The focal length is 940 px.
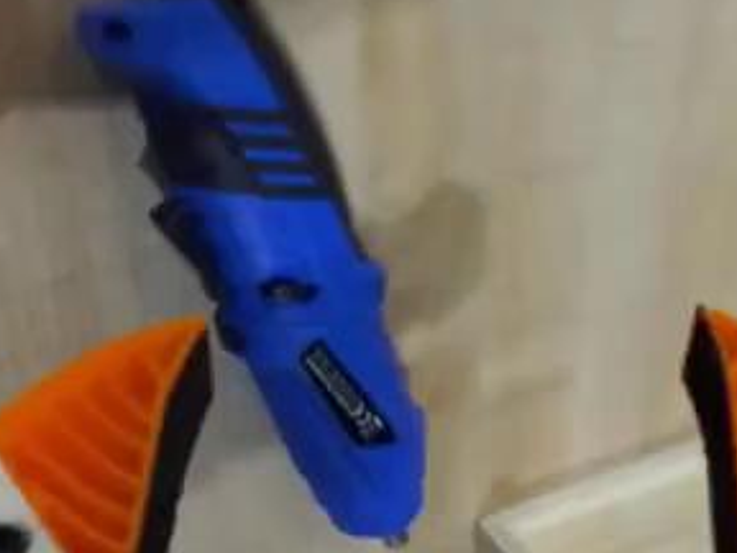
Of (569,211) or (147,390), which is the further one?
(569,211)

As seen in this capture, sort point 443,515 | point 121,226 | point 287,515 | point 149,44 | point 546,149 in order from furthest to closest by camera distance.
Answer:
point 443,515 > point 287,515 > point 546,149 > point 121,226 > point 149,44

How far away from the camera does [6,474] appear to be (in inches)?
5.18

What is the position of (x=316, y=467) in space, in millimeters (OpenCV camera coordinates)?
(-17, 63, 307)

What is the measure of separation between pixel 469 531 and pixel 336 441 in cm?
12.9

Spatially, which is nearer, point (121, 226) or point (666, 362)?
point (121, 226)

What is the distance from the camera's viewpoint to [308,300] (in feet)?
0.899

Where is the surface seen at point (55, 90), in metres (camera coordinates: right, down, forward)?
(-0.084, -0.050, 0.259)

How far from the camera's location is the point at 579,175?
13.45 inches

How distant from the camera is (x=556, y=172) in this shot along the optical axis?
337mm

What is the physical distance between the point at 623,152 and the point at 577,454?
14.0cm

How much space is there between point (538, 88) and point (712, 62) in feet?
0.243

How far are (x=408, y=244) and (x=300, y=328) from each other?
0.065 m

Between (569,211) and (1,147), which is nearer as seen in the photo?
(1,147)

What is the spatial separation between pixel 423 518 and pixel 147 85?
223 millimetres

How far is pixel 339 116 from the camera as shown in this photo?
0.965ft

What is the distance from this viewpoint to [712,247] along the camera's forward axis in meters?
0.386

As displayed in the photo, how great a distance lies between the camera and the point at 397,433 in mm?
310

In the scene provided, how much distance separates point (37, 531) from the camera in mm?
121

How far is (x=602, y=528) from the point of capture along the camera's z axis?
406mm

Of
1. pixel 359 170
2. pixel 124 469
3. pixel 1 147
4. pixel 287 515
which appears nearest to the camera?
pixel 124 469

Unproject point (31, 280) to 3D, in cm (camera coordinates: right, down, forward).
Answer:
(-9.8, 0.1, 28.1)

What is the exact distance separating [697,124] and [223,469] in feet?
0.716
